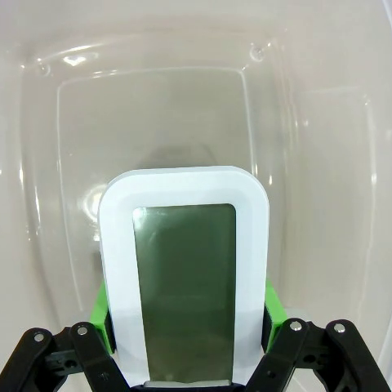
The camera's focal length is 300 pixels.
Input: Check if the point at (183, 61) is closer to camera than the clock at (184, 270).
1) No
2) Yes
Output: 1
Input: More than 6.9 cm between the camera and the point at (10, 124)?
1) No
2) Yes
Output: 2
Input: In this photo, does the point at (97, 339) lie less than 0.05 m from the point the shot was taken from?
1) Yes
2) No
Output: 2
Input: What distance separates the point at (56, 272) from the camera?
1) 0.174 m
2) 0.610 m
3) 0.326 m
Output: 1
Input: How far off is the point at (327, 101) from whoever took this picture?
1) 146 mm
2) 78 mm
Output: 1
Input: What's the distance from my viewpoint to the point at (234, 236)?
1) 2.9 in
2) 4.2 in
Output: 2
